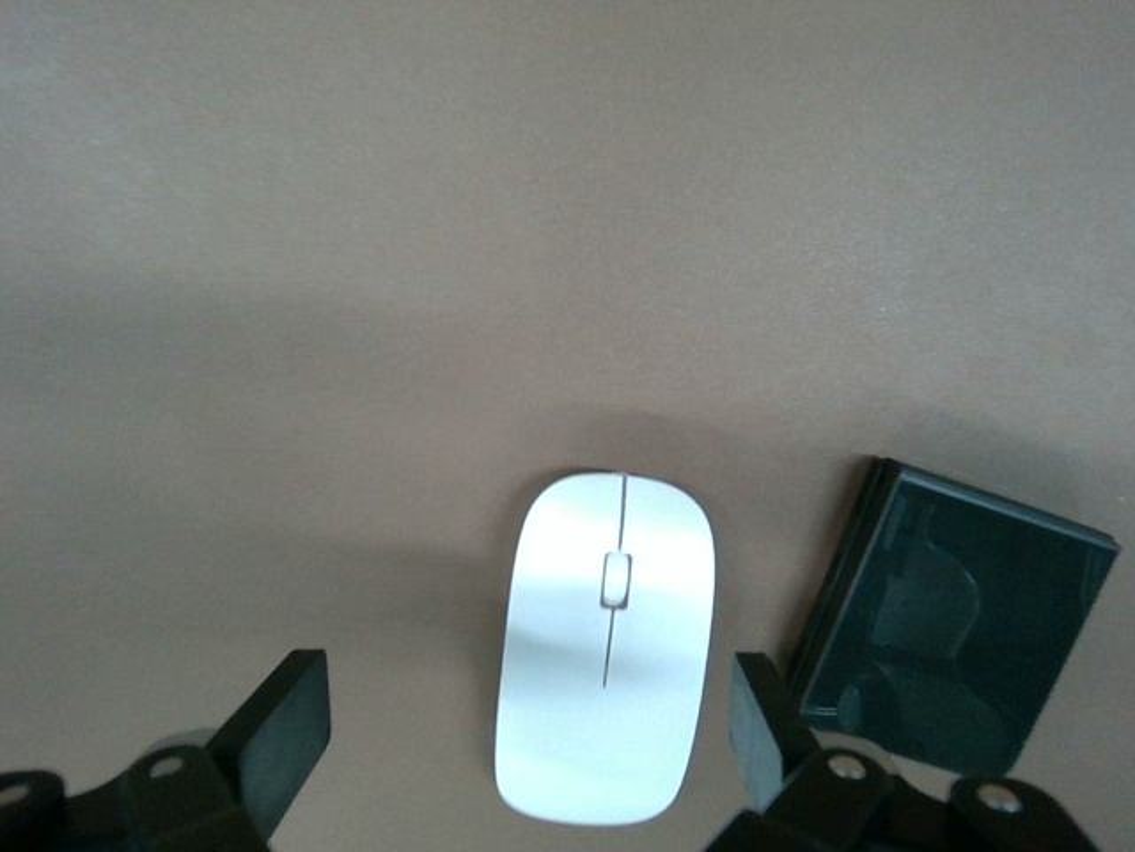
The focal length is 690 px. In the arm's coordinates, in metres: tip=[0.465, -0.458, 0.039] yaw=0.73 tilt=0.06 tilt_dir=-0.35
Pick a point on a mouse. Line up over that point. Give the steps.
Mouse: pixel (609, 620)
Going straight down, the gripper lands at: (532, 655)
Offset right in the image ≈ 0.021 m
Offset up in the image ≈ 0.010 m
Image right, in the arm's axes = (cos(yaw), sin(yaw)) = (cos(0.73), sin(0.73)) = (0.745, 0.667)
Image up, in the arm's axes = (-sin(yaw), cos(yaw)) = (-0.667, 0.745)
Move = offset right × image right + offset up × image up = 0.021 × (0.745, 0.667) + 0.010 × (-0.667, 0.745) = (0.009, 0.021) m
Goal = tip + move = (0.465, -0.458) + (0.009, 0.021) = (0.474, -0.437) m
Distance to move = √(0.009² + 0.021²) = 0.023 m
Lined up to begin with (within 0.02 m)? 0.023 ≥ 0.02, so no
